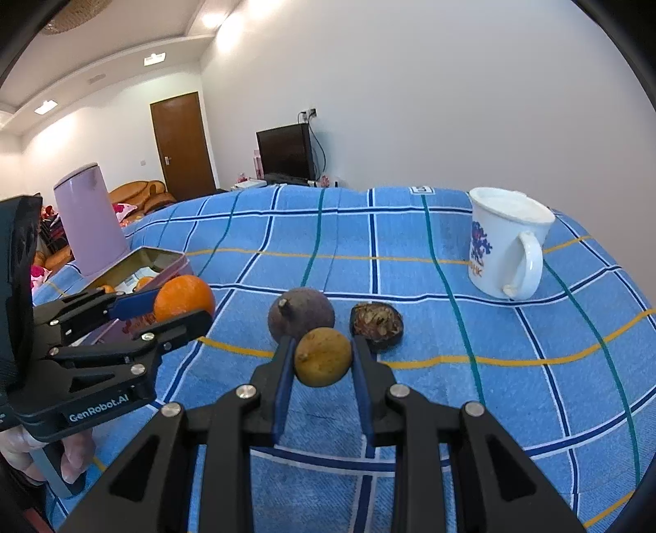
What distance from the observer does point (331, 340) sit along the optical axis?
0.353ft

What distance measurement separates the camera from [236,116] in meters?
2.496

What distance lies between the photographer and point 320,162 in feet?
5.719

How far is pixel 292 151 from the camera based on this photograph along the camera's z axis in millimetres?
1758

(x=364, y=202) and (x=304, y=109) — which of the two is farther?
(x=304, y=109)

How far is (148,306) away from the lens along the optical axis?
159 millimetres

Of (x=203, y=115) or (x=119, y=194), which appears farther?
(x=203, y=115)

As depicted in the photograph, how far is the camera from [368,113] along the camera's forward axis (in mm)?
1237

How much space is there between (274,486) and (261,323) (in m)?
0.145

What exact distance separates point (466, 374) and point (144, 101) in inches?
194.31

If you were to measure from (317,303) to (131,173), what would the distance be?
4.581 meters

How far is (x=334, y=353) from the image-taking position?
10.4 centimetres

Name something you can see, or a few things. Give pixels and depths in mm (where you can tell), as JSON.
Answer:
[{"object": "white mug", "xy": [506, 242], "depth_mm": 181}, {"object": "small yellow-brown fruit", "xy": [323, 356], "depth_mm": 103}, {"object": "pale purple container", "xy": [90, 222]}, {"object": "dark open half shell", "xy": [377, 326], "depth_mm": 182}, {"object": "round purple fruit", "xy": [301, 314], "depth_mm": 173}]

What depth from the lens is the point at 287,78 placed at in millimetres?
1564

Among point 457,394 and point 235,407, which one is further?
point 457,394

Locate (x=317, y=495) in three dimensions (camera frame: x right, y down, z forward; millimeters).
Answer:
(-2, 120, 102)

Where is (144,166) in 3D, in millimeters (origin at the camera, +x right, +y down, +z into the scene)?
(-2935, -1915, 3115)

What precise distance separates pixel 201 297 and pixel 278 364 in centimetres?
9.0
